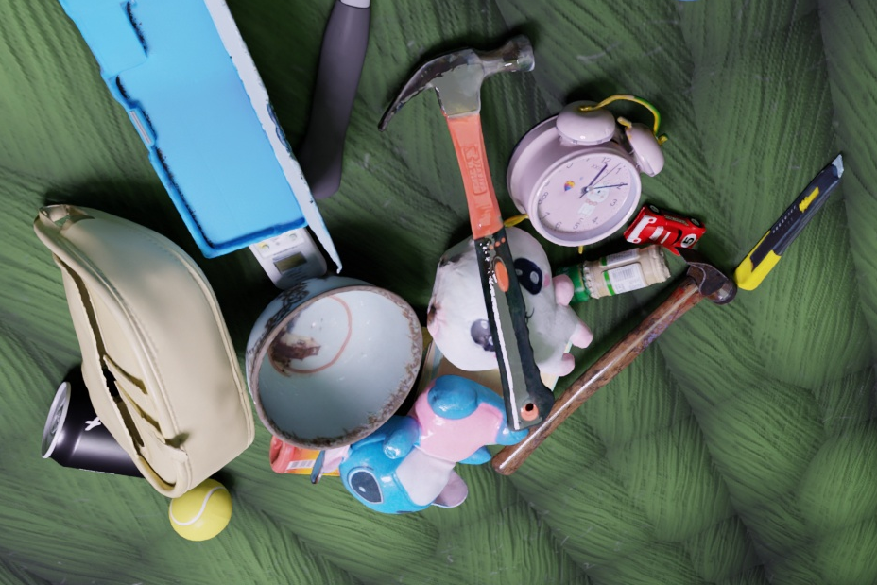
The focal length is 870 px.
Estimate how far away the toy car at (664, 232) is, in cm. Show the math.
Edge pixels: (632, 220), (697, 241)
Actual span across the view ≈ 6.8 cm
Apparent span = √((697 − 632)² + (241 − 220)²) = 68 px
Depth = focal length × actual span ÷ apparent span = 870 × 6.8 ÷ 68 = 87.0 cm
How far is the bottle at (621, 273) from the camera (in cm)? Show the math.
Edge pixels: (573, 285), (666, 259)
Actual span across the view ≈ 9.5 cm
Apparent span = √((666 − 573)² + (285 − 259)²) = 97 px
Depth = focal length × actual span ÷ apparent span = 870 × 9.5 ÷ 97 = 85.2 cm
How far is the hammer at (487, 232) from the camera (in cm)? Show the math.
Edge pixels: (497, 47), (517, 430)
Actual span across the view ≈ 32.1 cm
Apparent span = √((517 − 497)² + (430 − 47)²) = 384 px
Depth = focal length × actual span ÷ apparent span = 870 × 32.1 ÷ 384 = 72.7 cm
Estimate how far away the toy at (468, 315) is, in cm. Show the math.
Edge pixels: (426, 327), (589, 328)
Actual span across the view ≈ 15.3 cm
Apparent span = √((589 − 426)² + (328 − 327)²) = 163 px
Depth = focal length × actual span ÷ apparent span = 870 × 15.3 ÷ 163 = 81.7 cm
